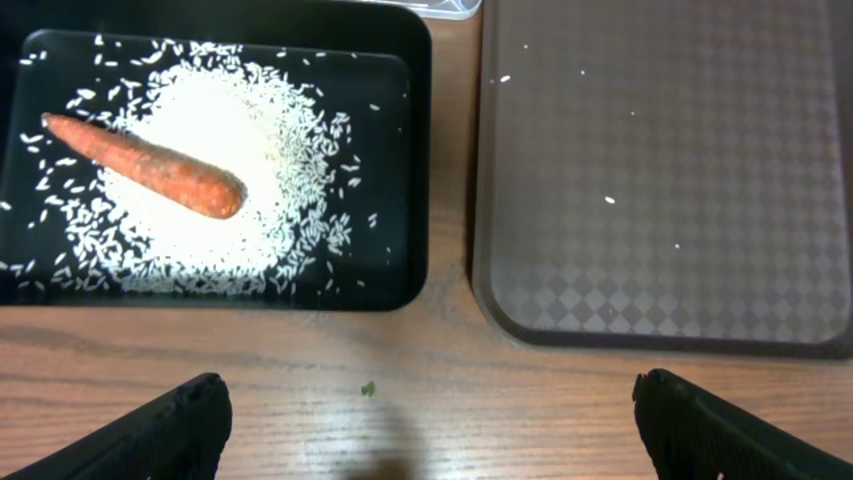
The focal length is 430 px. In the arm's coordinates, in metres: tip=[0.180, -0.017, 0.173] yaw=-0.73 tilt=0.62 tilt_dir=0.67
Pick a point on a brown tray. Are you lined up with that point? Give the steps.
Brown tray: at (661, 238)
Spot straight below the gripper: (392, 337)
Gap right in the picture ~ 0.187 m
Gap up in the picture ~ 0.069 m
Picture right, in the arm's axes = (cos(yaw), sin(yaw)) = (cos(-0.73), sin(-0.73)) = (0.745, -0.667)
Picture up, in the arm's axes = (-sin(yaw), cos(yaw)) = (0.667, 0.745)
Move = gap right * picture right + gap up * picture up = 0.187 * (0.745, -0.667) + 0.069 * (0.667, 0.745) = (0.185, -0.073) m
Goal = tip + move = (0.180, -0.017) + (0.185, -0.073) = (0.365, -0.090) m
Distance to move = sqrt(0.185**2 + (-0.073)**2) = 0.199 m
Lined up (within 0.02 m)? 0.199 >= 0.02, so no
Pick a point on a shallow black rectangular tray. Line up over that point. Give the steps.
Shallow black rectangular tray: at (380, 32)
Spot straight below the gripper: (392, 337)
Gap right in the picture ~ -0.013 m
Gap up in the picture ~ 0.198 m
Picture right, in the arm's axes = (cos(yaw), sin(yaw)) = (cos(-0.73), sin(-0.73)) = (0.745, -0.667)
Picture up, in the arm's axes = (-sin(yaw), cos(yaw)) = (0.667, 0.745)
Move = gap right * picture right + gap up * picture up = -0.013 * (0.745, -0.667) + 0.198 * (0.667, 0.745) = (0.122, 0.156) m
Goal = tip + move = (0.180, -0.017) + (0.122, 0.156) = (0.302, 0.139) m
Distance to move = sqrt(0.122**2 + 0.156**2) = 0.198 m
Lined up already (within 0.02 m)? 0.198 >= 0.02, so no
